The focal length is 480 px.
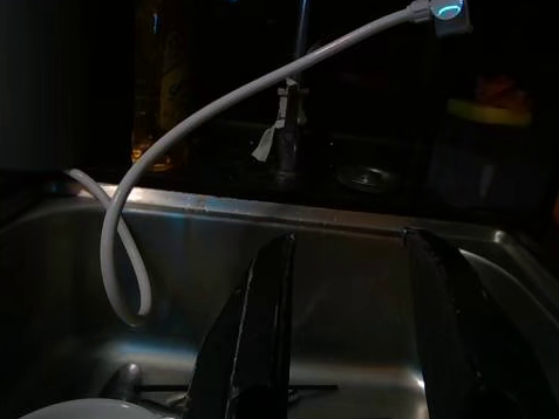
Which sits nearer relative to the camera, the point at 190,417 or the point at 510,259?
the point at 190,417

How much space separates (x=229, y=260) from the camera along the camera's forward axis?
1.814 feet

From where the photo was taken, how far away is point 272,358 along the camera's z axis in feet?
0.230

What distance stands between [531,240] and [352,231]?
0.198 metres

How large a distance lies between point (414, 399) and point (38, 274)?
1.427 ft

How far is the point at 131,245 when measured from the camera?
519mm

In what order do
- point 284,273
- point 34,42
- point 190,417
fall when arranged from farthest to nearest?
point 34,42, point 284,273, point 190,417

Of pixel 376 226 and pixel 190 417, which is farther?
pixel 376 226

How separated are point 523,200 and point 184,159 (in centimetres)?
42.2

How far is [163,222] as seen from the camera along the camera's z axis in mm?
542

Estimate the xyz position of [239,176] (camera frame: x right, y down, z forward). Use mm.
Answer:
(-49, -43, 590)

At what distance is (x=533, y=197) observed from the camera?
560mm

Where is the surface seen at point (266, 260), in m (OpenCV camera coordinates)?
(-0.002, 0.010, 0.095)

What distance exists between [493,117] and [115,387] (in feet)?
1.704

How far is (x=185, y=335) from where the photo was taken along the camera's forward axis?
58.5 cm

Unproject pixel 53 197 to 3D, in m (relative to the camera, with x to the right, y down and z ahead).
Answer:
(-0.245, -0.015, 0.534)

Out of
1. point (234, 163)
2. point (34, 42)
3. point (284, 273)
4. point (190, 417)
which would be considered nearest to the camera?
point (190, 417)

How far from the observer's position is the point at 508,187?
0.555 metres

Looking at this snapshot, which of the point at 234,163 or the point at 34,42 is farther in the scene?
the point at 234,163

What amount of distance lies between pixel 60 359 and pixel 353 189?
380 millimetres

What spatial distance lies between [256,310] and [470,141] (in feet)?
1.730

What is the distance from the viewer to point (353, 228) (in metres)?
0.540

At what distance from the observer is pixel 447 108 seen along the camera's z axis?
569mm
